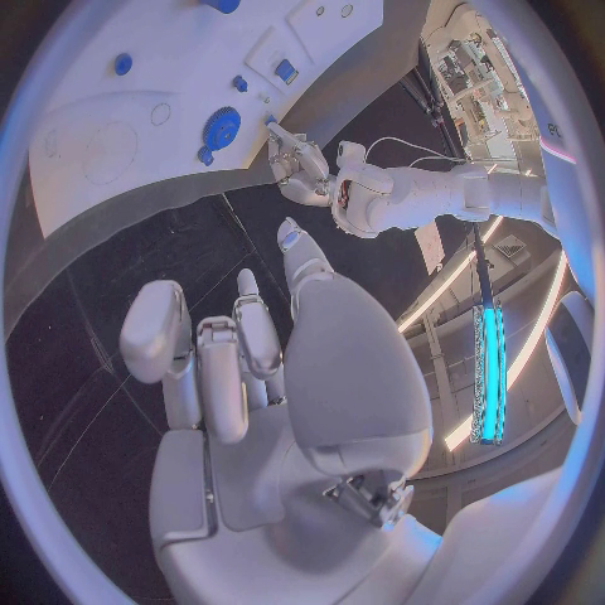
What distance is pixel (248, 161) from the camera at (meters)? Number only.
0.346
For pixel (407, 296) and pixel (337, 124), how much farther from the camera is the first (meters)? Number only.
0.616
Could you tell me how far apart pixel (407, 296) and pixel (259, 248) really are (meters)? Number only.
1.073
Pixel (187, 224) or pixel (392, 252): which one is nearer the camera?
pixel (187, 224)
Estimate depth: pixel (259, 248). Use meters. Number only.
1.004
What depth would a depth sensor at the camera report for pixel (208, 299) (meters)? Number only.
0.736
